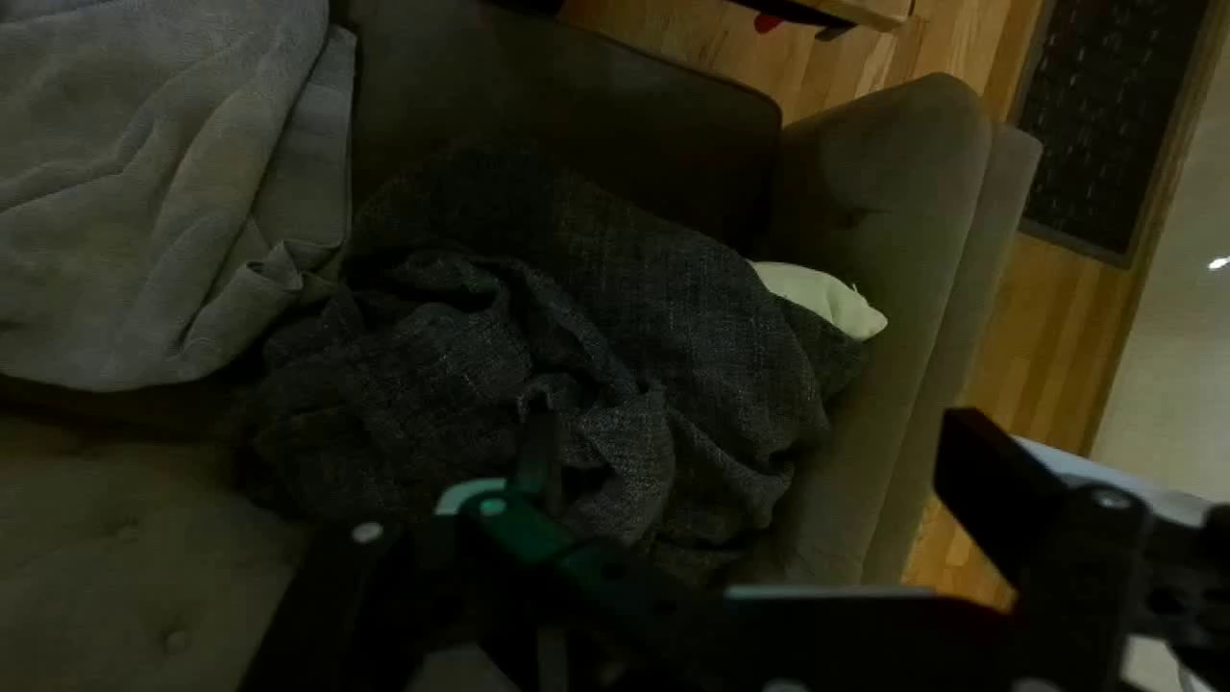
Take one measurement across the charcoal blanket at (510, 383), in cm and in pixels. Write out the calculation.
Real span ≈ 43.8 cm
Endpoints: (340, 288), (767, 528)
Apparent span = √((767 − 340)² + (528 − 288)²) = 490 px
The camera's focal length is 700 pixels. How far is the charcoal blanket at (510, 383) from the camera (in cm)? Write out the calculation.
Distance = focal length × real span / apparent span = 700 × 43.8 / 490 = 62.6 cm
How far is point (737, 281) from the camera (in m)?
0.620
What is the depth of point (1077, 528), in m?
0.107
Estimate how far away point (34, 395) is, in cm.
68.0
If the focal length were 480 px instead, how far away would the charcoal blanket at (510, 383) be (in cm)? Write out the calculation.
Distance = focal length × real span / apparent span = 480 × 43.8 / 490 = 42.9 cm
